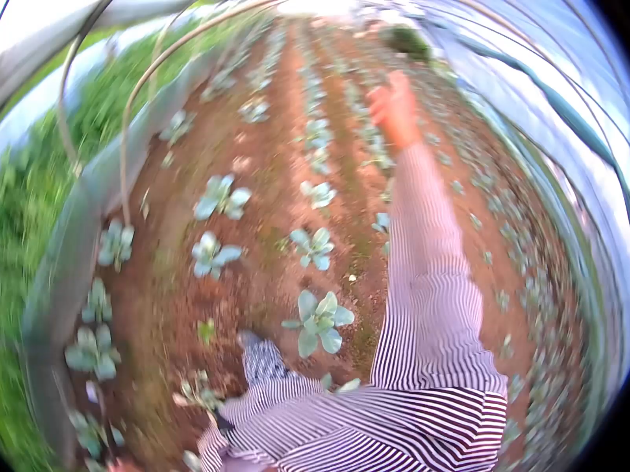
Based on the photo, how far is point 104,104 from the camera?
106.5 centimetres

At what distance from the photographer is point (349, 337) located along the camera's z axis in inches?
53.12

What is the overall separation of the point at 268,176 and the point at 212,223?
584 mm

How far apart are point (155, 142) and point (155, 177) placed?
0.322 meters

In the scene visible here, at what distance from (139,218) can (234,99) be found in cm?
163.3

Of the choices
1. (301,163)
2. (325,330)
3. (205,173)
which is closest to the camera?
(325,330)

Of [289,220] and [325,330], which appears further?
[289,220]

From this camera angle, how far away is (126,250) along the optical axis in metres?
1.030

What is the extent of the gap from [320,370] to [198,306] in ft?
2.490

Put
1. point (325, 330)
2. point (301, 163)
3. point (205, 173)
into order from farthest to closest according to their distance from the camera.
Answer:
point (301, 163) > point (205, 173) > point (325, 330)

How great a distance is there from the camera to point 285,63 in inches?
113.79

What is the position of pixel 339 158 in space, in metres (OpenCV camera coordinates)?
(0.235, -0.709, 2.132)

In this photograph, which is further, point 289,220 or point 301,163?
point 301,163

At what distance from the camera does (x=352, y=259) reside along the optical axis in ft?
5.425

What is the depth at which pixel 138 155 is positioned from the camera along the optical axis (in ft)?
4.125

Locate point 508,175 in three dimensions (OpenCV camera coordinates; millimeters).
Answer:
(3002, -859, 2716)

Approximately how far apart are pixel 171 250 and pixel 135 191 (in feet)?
1.663

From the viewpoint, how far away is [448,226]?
0.329 meters

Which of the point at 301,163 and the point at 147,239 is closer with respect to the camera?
the point at 147,239

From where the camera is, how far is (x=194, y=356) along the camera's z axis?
1.013 metres

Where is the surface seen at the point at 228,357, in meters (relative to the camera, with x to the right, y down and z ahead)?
(-0.432, 0.644, 1.090)

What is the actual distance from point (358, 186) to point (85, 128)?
217.6 centimetres

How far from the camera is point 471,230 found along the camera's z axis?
1.918 m
